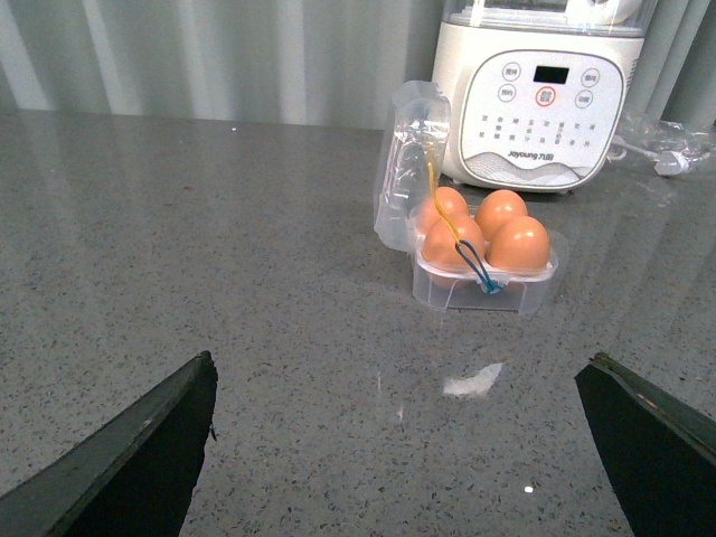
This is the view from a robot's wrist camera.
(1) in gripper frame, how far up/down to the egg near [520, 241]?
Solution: down by 61 mm
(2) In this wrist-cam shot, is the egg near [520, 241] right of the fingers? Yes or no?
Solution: yes
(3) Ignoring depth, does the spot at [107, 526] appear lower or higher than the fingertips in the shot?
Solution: lower
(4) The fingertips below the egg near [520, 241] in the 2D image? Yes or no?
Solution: yes
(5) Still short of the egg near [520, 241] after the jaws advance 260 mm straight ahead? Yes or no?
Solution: no
